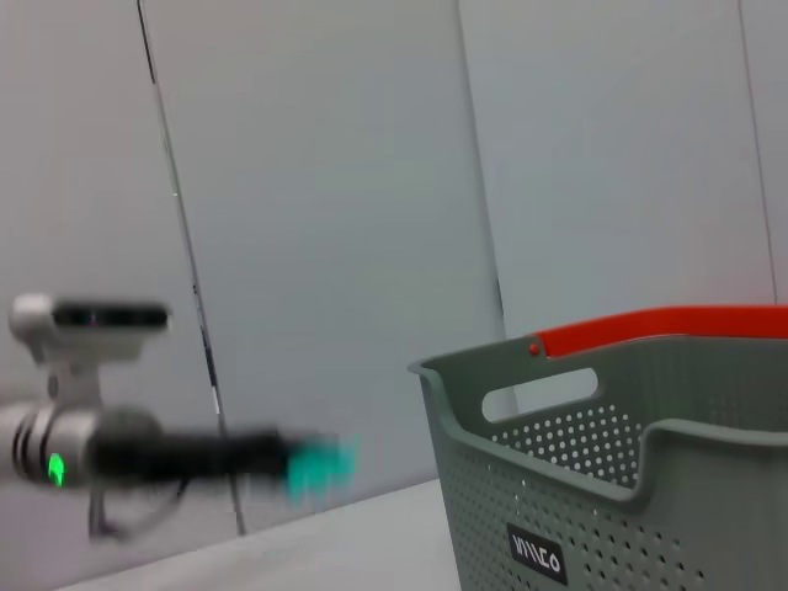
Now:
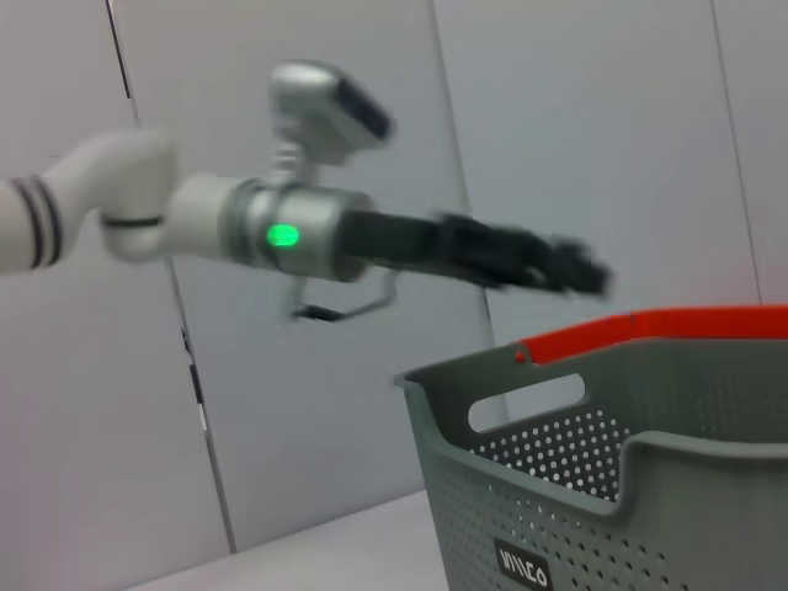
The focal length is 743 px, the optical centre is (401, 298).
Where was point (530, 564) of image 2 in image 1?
[543, 550]
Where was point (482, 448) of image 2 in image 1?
[494, 438]
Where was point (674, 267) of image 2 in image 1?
[690, 265]
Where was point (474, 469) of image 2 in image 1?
[490, 455]
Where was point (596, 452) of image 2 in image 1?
[607, 446]
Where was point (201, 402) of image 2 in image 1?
[215, 384]
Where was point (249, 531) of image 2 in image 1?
[261, 515]
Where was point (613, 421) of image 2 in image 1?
[625, 416]
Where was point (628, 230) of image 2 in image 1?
[645, 227]
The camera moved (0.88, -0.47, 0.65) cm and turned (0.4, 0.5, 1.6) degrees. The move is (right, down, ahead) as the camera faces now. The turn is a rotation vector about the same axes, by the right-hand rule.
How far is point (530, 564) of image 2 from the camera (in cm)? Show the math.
Match in image 1: (543, 550)
Lens distortion: small
Corrected for the turn = (543, 550) rotated by (-0.4, -0.5, -1.6) degrees = (544, 551)
Shift in x = 544 - 530 = 14 px
Pixels from centre = 544 - 401 = 143 px
Depth = (focal length · move right - pixels from centre · move ahead) / shift = (743 · 0.88 - 143 · 0.65) / 14 = (653.84 - 92.95) / 14 = 560.89 / 14 = 40.1 cm
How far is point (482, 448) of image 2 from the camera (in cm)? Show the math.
Match in image 1: (494, 438)
Lens distortion: small
Corrected for the turn = (494, 438) rotated by (-0.4, -0.5, -1.6) degrees = (491, 441)
Shift in x = 491 - 482 = 9 px, too small to triangulate
Depth ≈ 60.7 cm
